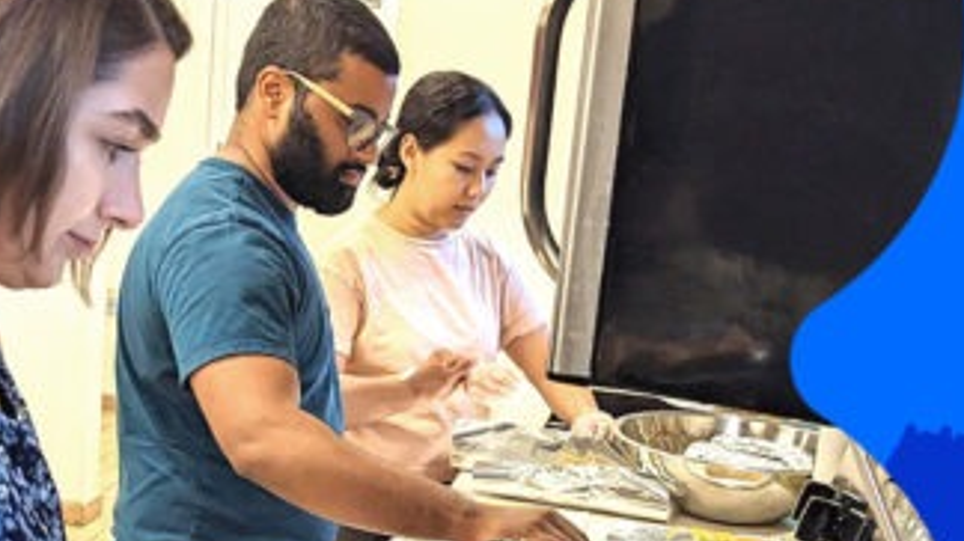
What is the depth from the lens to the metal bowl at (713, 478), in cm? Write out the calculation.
Edges: (615, 445), (811, 478)
Physical span across the line of sight ≈ 33.0 cm
Span in pixels = √((811 − 615)² + (478 − 445)²) = 199 px
Focal length ≈ 1490 px
Depth = focal length × physical span ÷ span in pixels = 1490 × 33.0 ÷ 199 = 247.1 cm
